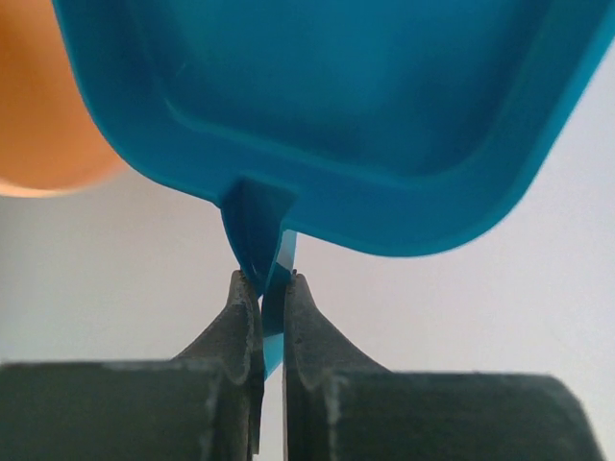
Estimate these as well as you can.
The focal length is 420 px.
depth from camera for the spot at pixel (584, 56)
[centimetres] It's about 8 cm away.
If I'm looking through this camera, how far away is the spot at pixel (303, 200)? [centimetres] Depth: 11 cm.
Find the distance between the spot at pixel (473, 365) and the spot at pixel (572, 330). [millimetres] 86 mm or so.
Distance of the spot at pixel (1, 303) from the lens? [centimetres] That's 42 cm.
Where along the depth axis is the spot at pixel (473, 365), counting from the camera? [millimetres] I'd say 369 mm.
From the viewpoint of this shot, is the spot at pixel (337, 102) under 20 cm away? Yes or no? Yes
